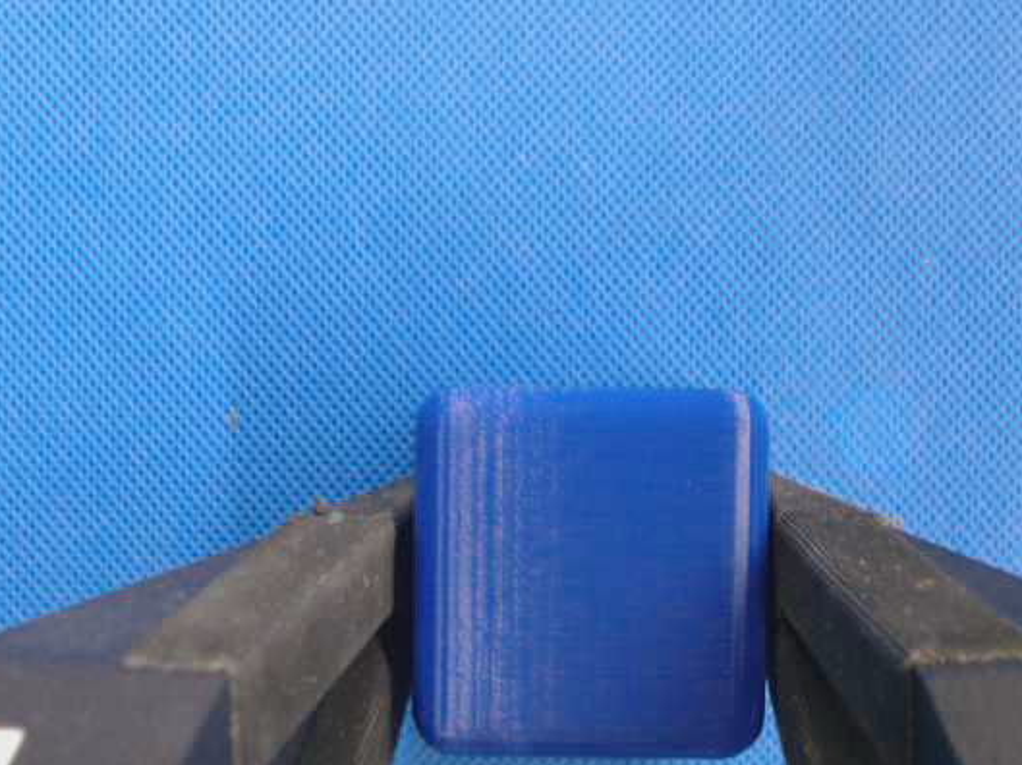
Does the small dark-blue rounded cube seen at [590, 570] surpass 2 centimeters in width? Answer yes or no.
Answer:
yes
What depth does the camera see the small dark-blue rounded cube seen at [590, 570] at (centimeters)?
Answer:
13.0 centimeters
